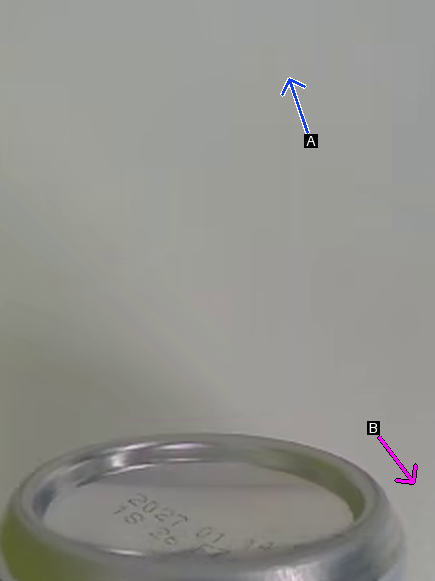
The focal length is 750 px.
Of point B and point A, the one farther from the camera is point A.
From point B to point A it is 0.117 m.
